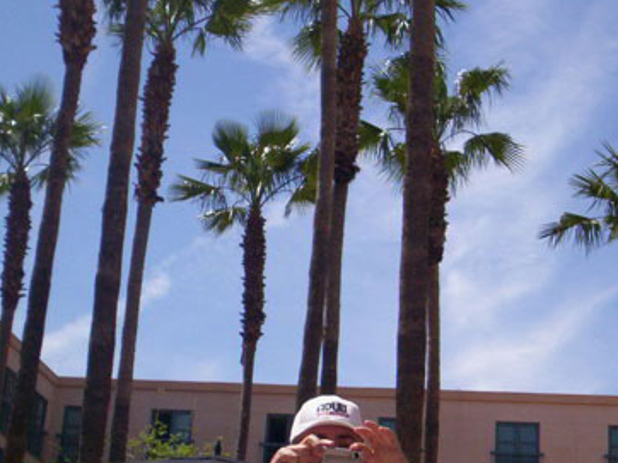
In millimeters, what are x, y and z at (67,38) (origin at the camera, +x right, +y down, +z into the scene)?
(-3803, -3049, 19769)

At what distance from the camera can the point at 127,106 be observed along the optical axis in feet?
54.8

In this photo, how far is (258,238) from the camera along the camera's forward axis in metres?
29.2

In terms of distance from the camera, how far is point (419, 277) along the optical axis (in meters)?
11.5

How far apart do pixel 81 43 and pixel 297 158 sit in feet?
29.2

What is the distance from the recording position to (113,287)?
15755mm

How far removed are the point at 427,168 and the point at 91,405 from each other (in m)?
6.07

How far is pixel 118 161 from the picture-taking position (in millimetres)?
16413

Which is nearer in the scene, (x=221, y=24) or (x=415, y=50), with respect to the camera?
(x=415, y=50)

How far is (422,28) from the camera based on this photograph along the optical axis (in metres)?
12.5

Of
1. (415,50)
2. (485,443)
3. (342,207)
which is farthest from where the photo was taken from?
(485,443)

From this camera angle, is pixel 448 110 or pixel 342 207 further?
pixel 448 110

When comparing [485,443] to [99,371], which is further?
[485,443]

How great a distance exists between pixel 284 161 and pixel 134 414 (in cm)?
1751

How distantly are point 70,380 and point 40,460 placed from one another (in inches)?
145

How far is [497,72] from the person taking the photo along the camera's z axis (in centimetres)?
2533

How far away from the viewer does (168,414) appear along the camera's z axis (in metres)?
42.1

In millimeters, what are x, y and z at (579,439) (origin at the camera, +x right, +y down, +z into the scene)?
(9057, 6984, 40319)

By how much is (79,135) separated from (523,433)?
1980cm

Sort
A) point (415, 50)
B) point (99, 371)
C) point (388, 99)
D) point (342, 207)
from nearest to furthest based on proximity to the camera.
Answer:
point (415, 50)
point (99, 371)
point (342, 207)
point (388, 99)

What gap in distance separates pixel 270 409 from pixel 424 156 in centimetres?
3022

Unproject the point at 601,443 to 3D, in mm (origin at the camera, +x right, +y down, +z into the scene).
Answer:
(9785, 7087, 40196)

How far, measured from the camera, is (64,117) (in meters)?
18.8
